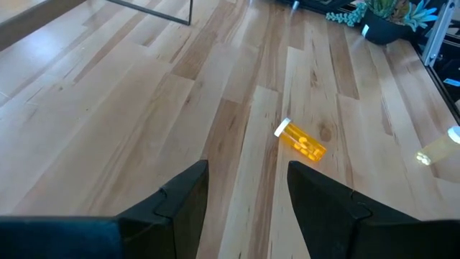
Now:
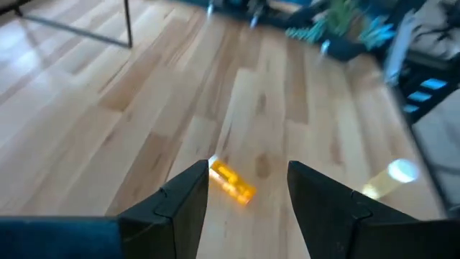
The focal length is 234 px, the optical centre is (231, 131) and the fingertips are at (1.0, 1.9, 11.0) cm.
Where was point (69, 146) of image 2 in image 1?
[155, 106]
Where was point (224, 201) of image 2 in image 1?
[296, 158]
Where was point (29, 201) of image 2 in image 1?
[131, 153]
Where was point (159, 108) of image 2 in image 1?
[225, 78]
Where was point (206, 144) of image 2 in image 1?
[272, 111]
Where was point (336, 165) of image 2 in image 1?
[388, 135]
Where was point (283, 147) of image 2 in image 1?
[339, 117]
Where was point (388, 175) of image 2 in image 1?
[447, 139]
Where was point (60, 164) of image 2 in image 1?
[151, 121]
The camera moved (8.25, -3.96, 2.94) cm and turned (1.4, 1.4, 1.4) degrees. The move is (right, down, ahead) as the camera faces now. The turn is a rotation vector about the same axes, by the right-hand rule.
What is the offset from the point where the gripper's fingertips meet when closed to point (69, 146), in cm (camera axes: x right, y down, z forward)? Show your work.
In image 1: (155, 106)
Lens distortion: small
With the camera's turn undone = (155, 106) rotated by (-1.4, -1.4, -1.4) degrees = (148, 114)
Parallax in x = 148 - 69 = 79 px
Pixels from centre = 148 - 231 = -83 px
Depth = (focal length * move right - pixels from centre * move ahead) / parallax = (234 * 8.25 - (-83) * 2.94) / 79 = (1930.5 - (-244.02)) / 79 = 2174.52 / 79 = 27.5 cm
Right of the camera ≈ -19.4 cm
Down from the camera ≈ 1.8 cm
Offset = (right, down, depth) - fingertips = (-19.4, 1.8, 27.5) - (1.0, 1.9, 11.0) = (-20.4, -0.1, 16.5) cm
Would closing now pinch that exact spot? no
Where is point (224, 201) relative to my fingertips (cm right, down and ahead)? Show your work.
In image 1: (296, 158)
Lens distortion: small
With the camera's turn undone = (296, 158) rotated by (-1.4, -1.4, -1.4) degrees = (291, 162)
Parallax in x = 291 - 224 = 67 px
Pixels from centre = 291 - 231 = 60 px
Depth = (focal length * move right - pixels from centre * move ahead) / parallax = (234 * 8.25 - 60 * 2.94) / 67 = (1930.5 - 176.4) / 67 = 1754.1 / 67 = 26.2 cm
Right of the camera = (x - centre x) * depth / focal length = (224 - 231) * 26.2 / 234 = -0.8 cm
Down from the camera = (y - centre y) * depth / focal length = (201 - 131) * 26.2 / 234 = 7.8 cm
Offset = (right, down, depth) - fingertips = (-0.8, 7.8, 26.2) - (1.0, 1.9, 11.0) = (-1.8, 5.9, 15.2) cm
Would closing now pinch that exact spot? no
